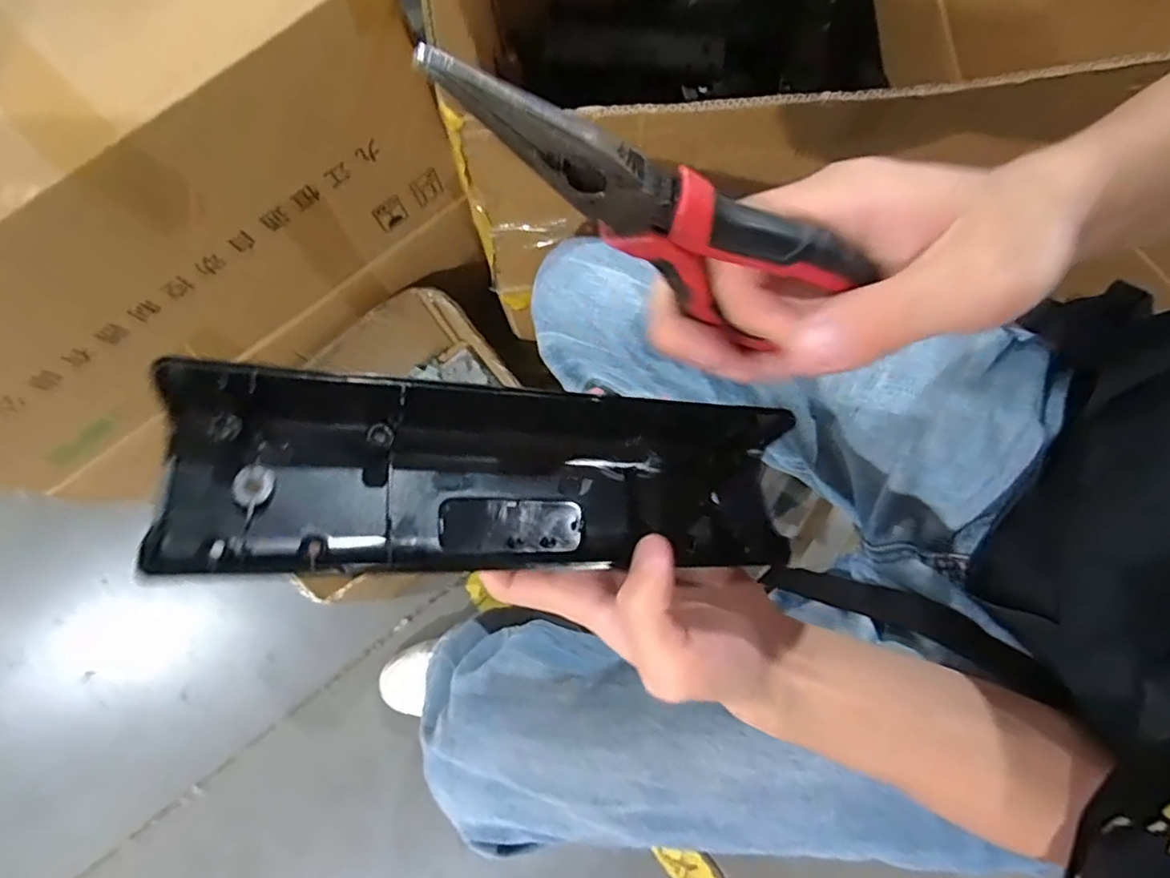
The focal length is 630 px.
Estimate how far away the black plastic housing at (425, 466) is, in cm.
25.0
